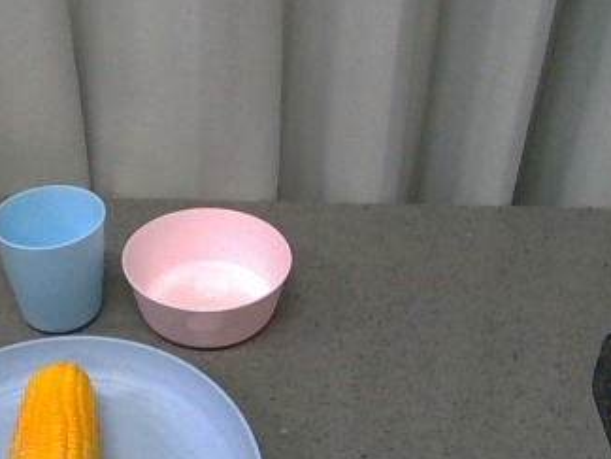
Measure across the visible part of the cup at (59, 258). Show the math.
Real size ≈ 6.6 cm
Endpoints: (2, 258), (102, 258)
Size in the image = 102 - 2 = 100 px
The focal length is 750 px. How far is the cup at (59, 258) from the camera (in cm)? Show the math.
Depth = focal length × real size / size in the image = 750 × 6.6 / 100 = 49.5 cm
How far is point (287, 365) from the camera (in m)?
0.50
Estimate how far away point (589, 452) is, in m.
0.43
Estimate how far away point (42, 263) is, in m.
0.49
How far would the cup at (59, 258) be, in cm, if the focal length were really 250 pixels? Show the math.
Depth = focal length × real size / size in the image = 250 × 6.6 / 100 = 16.5 cm
